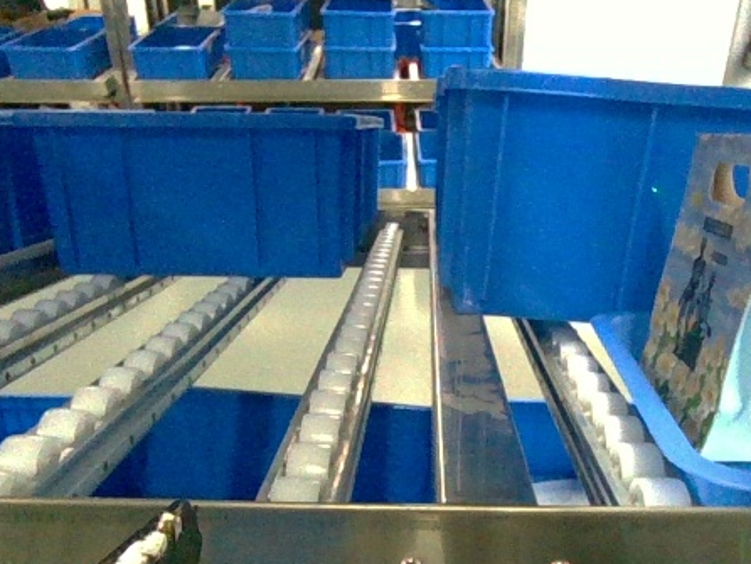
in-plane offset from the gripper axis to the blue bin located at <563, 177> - Right by 87 mm, down by 55 mm.
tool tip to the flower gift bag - 248 mm.
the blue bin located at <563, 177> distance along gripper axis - 393 mm.
